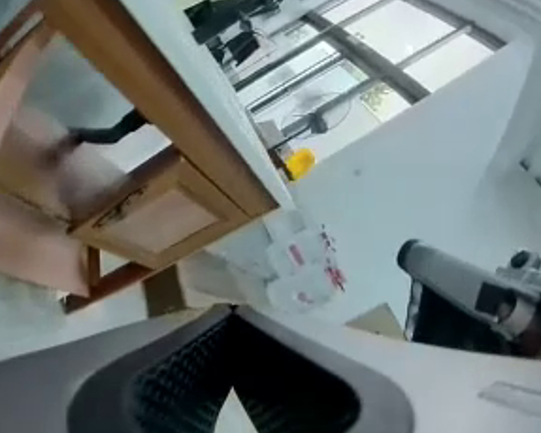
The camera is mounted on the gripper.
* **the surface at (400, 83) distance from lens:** 3.620 metres
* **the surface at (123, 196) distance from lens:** 0.443 metres
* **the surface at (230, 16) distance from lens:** 1.448 metres
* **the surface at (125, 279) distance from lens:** 0.720 metres
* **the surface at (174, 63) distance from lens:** 0.268 metres
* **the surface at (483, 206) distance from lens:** 2.537 metres
